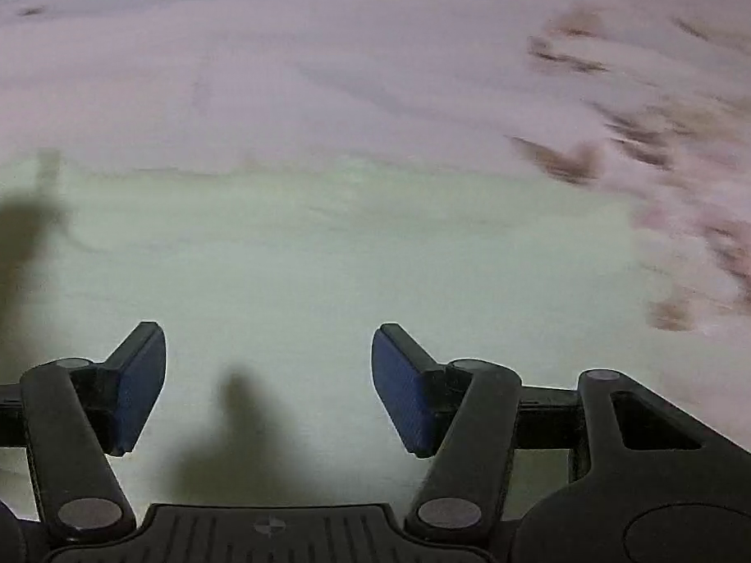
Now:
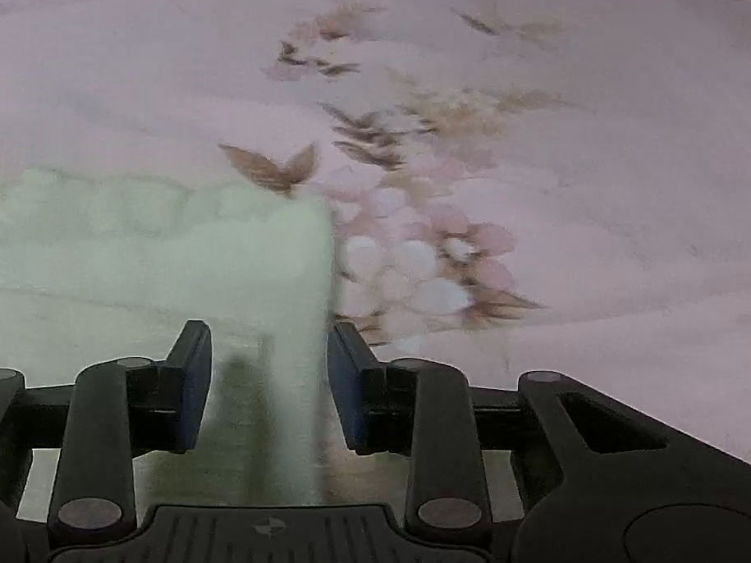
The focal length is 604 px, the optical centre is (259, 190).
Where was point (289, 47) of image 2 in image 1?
[540, 42]
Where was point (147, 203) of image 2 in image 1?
[470, 194]
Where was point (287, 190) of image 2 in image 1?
[584, 184]
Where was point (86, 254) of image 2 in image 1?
[428, 242]
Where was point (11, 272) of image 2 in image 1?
[356, 261]
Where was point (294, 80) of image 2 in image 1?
[553, 75]
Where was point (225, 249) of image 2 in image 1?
[553, 240]
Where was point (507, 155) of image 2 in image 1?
[744, 159]
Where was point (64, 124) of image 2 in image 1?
[354, 109]
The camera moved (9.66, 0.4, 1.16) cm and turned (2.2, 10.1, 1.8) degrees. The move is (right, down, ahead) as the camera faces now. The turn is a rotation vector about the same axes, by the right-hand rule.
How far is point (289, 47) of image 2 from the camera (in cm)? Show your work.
Same point in image 1: (540, 42)
Lens distortion: too large to triangulate
Estimated depth ≈ 37.5 cm
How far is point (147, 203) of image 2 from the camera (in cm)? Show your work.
Same point in image 1: (470, 194)
Lens distortion: too large to triangulate
Estimated depth ≈ 26.0 cm
